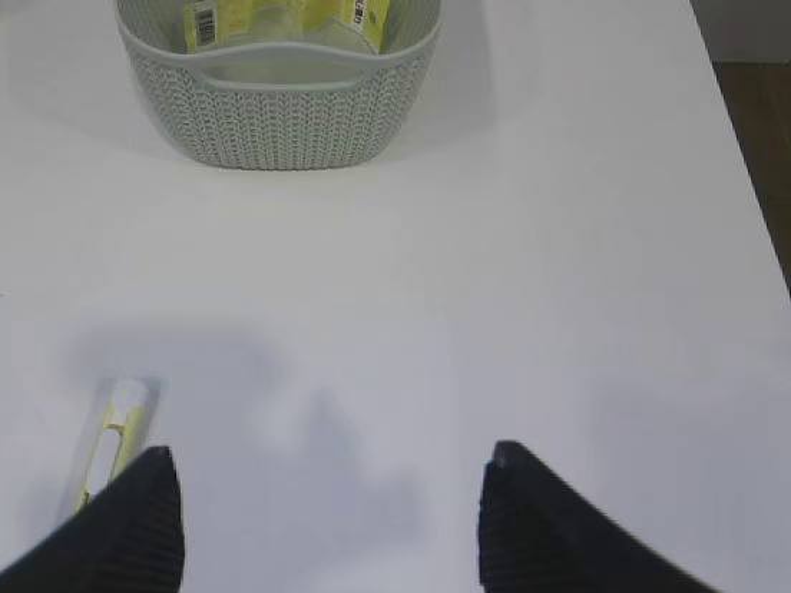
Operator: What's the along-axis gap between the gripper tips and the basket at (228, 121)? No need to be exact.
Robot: The basket at (228, 121): 0.25 meters.
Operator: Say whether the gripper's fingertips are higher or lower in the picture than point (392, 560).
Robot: The gripper's fingertips are higher in the picture.
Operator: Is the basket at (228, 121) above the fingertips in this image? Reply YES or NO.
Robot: YES.
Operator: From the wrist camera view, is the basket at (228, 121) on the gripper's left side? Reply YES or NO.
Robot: YES
